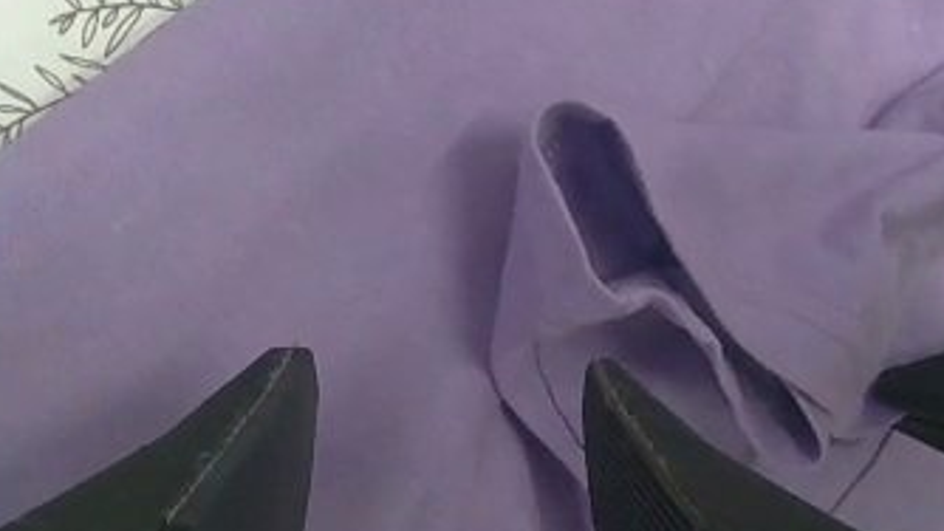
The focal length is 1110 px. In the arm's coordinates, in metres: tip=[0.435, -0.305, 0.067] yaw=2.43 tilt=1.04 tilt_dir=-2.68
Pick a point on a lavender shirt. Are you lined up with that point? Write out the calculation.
Lavender shirt: pixel (682, 66)
Where the gripper would land if lowered vertically: (297, 360)
Error right in the image: about 0.085 m
Error up in the image: about 0.059 m
Image right, in the arm's axes = (cos(yaw), sin(yaw)) = (cos(2.43), sin(2.43)) = (-0.757, 0.653)
Image up, in the arm's axes = (-sin(yaw), cos(yaw)) = (-0.653, -0.757)
Move = error right * image right + error up * image up = 0.085 * (-0.757, 0.653) + 0.059 * (-0.653, -0.757) = (-0.103, 0.011) m
New position = tip + move = (0.435, -0.305) + (-0.103, 0.011) = (0.332, -0.294) m
Distance to move = sqrt((-0.103)^2 + 0.011^2) = 0.104 m
Lined up (within 0.02 m)? 0.104 >= 0.02, so no
